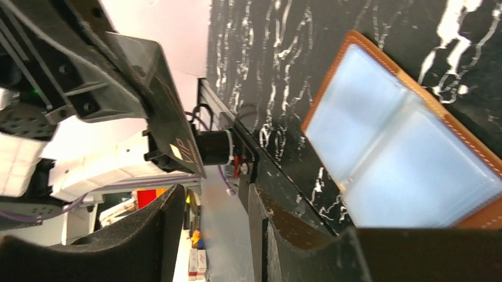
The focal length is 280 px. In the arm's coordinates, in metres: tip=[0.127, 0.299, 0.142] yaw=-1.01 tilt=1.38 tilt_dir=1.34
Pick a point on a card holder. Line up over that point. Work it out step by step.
Card holder: pixel (414, 169)
Where the gripper would land: (388, 178)
Offset right in the picture ~ 0.017 m
Offset up in the picture ~ 0.008 m
Picture right, in the arm's axes = (cos(yaw), sin(yaw)) = (cos(-1.01), sin(-1.01)) = (0.532, -0.847)
Picture up, in the arm's axes = (-sin(yaw), cos(yaw)) = (0.847, 0.532)
Move = offset right * picture right + offset up * picture up = 0.017 * (0.532, -0.847) + 0.008 * (0.847, 0.532) = (0.016, -0.010) m
Target = tip + move = (0.127, 0.299) + (0.016, -0.010) = (0.143, 0.289) m
Length of the move = sqrt(0.016**2 + (-0.010)**2) = 0.019 m
Already lined up (within 0.02 m)? 0.019 < 0.02, so yes
